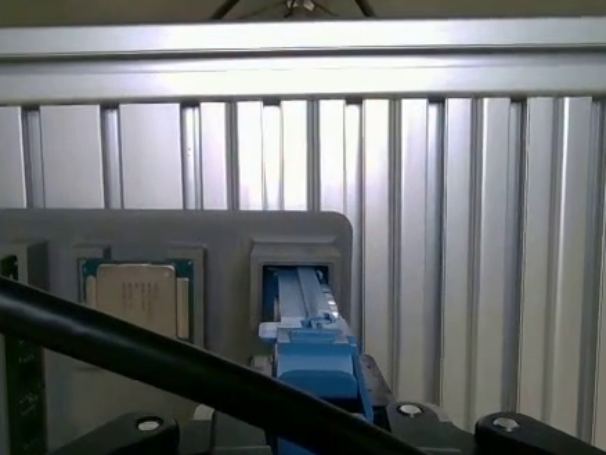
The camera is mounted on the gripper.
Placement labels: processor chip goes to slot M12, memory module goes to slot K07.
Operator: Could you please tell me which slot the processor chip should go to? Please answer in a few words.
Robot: Slot M12
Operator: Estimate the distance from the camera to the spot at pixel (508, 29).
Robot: 269 millimeters or so.
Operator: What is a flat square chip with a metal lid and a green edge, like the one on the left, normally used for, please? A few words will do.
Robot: Processing data in a computer
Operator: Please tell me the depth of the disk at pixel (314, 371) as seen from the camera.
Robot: Estimated at 111 millimeters.
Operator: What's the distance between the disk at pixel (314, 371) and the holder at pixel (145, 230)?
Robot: Just about 171 millimeters.
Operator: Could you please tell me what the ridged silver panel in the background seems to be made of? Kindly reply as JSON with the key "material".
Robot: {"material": "metal"}
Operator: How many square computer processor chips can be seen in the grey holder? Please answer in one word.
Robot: One
